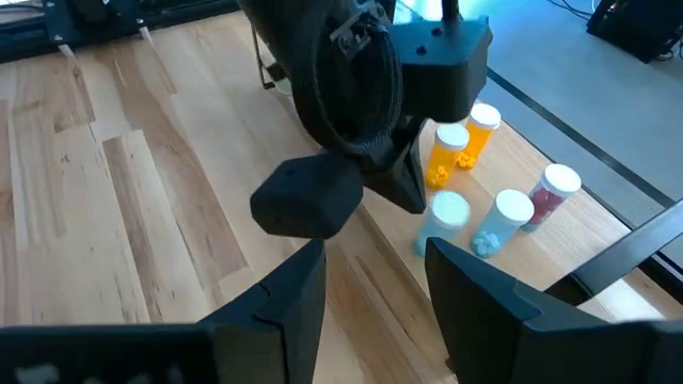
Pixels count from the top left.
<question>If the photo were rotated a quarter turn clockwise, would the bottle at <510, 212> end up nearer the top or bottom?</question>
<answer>bottom</answer>
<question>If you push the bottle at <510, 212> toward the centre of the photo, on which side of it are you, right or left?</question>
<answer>right</answer>
